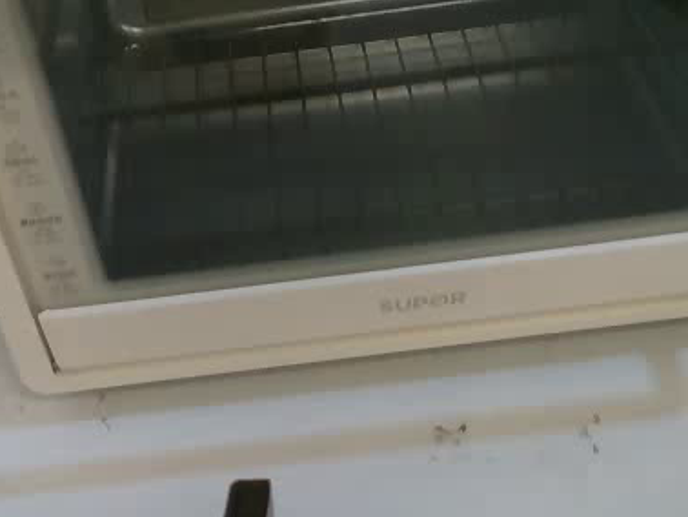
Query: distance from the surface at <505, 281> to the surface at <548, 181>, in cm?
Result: About 6.5 cm apart.
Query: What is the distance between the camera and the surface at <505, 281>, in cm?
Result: Around 56.9 cm.
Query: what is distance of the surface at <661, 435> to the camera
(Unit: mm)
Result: The surface at <661, 435> sits about 538 mm away.
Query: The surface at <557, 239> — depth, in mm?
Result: I'd say 572 mm.
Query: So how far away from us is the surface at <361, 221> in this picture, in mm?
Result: Its depth is about 587 mm.
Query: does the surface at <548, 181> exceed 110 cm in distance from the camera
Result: No
